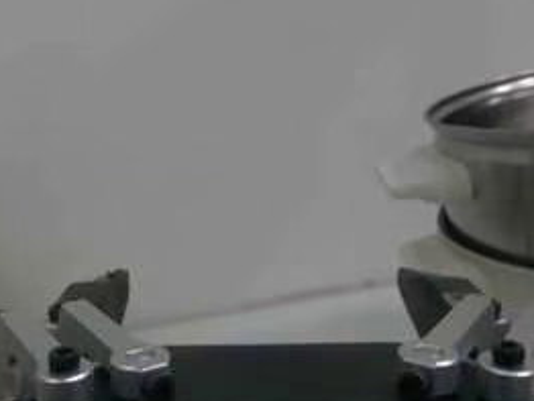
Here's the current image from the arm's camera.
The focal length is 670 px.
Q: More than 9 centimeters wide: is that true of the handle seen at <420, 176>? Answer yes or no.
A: No
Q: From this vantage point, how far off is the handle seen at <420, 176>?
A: Somewhere near 38.0 centimeters.
